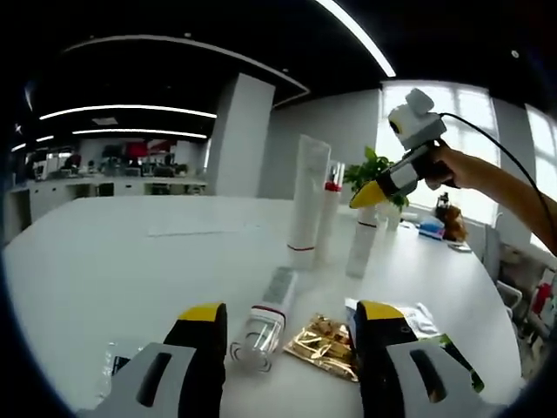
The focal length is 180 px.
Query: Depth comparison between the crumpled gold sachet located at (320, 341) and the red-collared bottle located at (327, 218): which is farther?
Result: red-collared bottle
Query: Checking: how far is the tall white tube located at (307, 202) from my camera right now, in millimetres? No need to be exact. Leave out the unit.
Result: 242
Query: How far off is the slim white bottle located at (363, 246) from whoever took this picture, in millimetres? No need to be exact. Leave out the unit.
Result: 246
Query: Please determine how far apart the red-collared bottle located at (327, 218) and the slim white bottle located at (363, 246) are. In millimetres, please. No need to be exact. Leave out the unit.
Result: 70
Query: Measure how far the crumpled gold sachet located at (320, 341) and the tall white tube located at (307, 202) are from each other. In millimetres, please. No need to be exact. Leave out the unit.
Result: 170
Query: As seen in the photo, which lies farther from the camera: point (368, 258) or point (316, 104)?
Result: point (316, 104)
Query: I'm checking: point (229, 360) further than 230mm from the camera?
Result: No.
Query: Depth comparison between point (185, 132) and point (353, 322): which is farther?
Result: point (185, 132)
